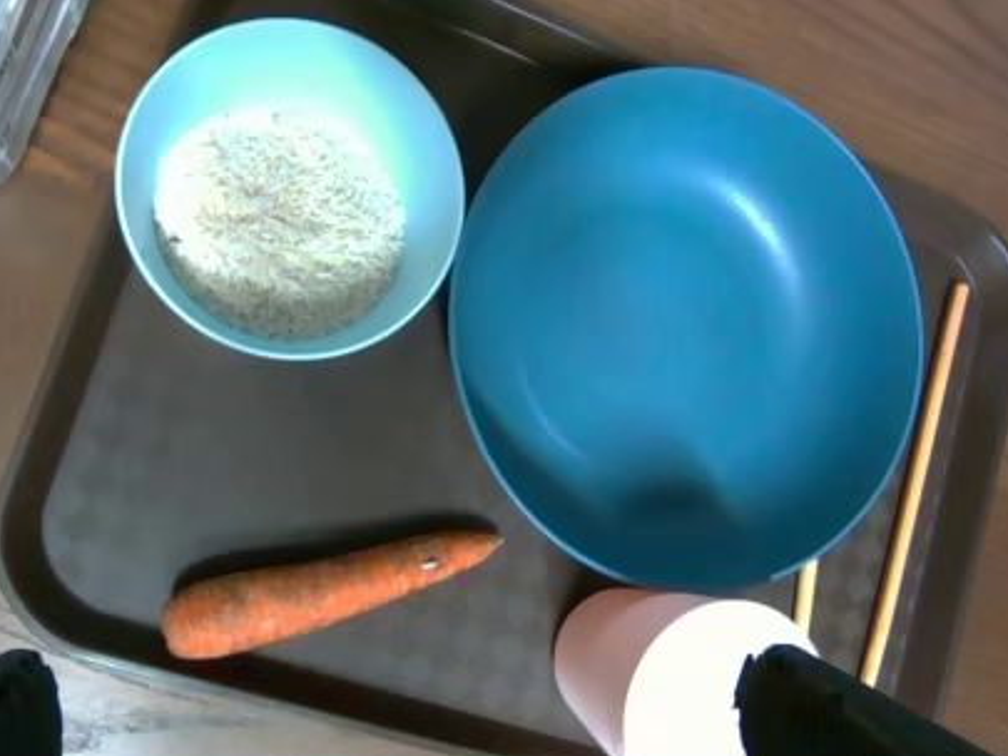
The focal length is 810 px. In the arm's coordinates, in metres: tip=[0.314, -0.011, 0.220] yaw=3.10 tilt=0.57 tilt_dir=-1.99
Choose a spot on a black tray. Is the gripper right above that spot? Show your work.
Black tray: at (192, 471)
Spot straight below the gripper: (256, 533)
Gap right in the image ≈ -0.025 m
Gap up in the image ≈ 0.023 m
Image right, in the arm's axes = (cos(yaw), sin(yaw)) = (cos(3.10), sin(3.10)) = (-0.999, 0.042)
Image up, in the arm's axes = (-sin(yaw), cos(yaw)) = (-0.042, -0.999)
Move = gap right * image right + gap up * image up = -0.025 * (-0.999, 0.042) + 0.023 * (-0.042, -0.999) = (0.024, -0.024) m
New position = tip + move = (0.314, -0.011) + (0.024, -0.024) = (0.338, -0.035) m
Length of the move = sqrt(0.024^2 + (-0.024)^2) = 0.034 m
Lined up (within 0.02 m)? 0.034 >= 0.02, so no
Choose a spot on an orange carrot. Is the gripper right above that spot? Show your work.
Orange carrot: at (235, 613)
Spot straight below the gripper: (256, 533)
Gap right in the image ≈ -0.009 m
Gap up in the image ≈ -0.025 m
Image right, in the arm's axes = (cos(yaw), sin(yaw)) = (cos(3.10), sin(3.10)) = (-0.999, 0.042)
Image up, in the arm's axes = (-sin(yaw), cos(yaw)) = (-0.042, -0.999)
Move = gap right * image right + gap up * image up = -0.009 * (-0.999, 0.042) + (-0.025) * (-0.042, -0.999) = (0.010, 0.025) m
New position = tip + move = (0.314, -0.011) + (0.010, 0.025) = (0.324, 0.014) m
Length of the move = sqrt(0.010^2 + 0.025^2) = 0.027 m
Lined up (within 0.02 m)? 0.027 >= 0.02, so no
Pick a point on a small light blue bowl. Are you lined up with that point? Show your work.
Small light blue bowl: at (284, 65)
Spot straight below the gripper: (256, 533)
Gap right in the image ≈ 0.004 m
Gap up in the image ≈ 0.171 m
Image right, in the arm's axes = (cos(yaw), sin(yaw)) = (cos(3.10), sin(3.10)) = (-0.999, 0.042)
Image up, in the arm's axes = (-sin(yaw), cos(yaw)) = (-0.042, -0.999)
Move = gap right * image right + gap up * image up = 0.004 * (-0.999, 0.042) + 0.171 * (-0.042, -0.999) = (-0.011, -0.171) m
New position = tip + move = (0.314, -0.011) + (-0.011, -0.171) = (0.303, -0.182) m
Length of the move = sqrt((-0.011)^2 + (-0.171)^2) = 0.171 m
Lined up (within 0.02 m)? 0.171 >= 0.02, so no
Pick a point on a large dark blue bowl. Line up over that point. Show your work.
Large dark blue bowl: at (690, 319)
Spot straight below the gripper: (256, 533)
Gap right in the image ≈ 0.186 m
Gap up in the image ≈ 0.093 m
Image right, in the arm's axes = (cos(yaw), sin(yaw)) = (cos(3.10), sin(3.10)) = (-0.999, 0.042)
Image up, in the arm's axes = (-sin(yaw), cos(yaw)) = (-0.042, -0.999)
Move = gap right * image right + gap up * image up = 0.186 * (-0.999, 0.042) + 0.093 * (-0.042, -0.999) = (-0.190, -0.085) m
New position = tip + move = (0.314, -0.011) + (-0.190, -0.085) = (0.124, -0.096) m
Length of the move = sqrt((-0.190)^2 + (-0.085)^2) = 0.208 m
Lined up before moving (within 0.02 m)? 0.208 >= 0.02, so no
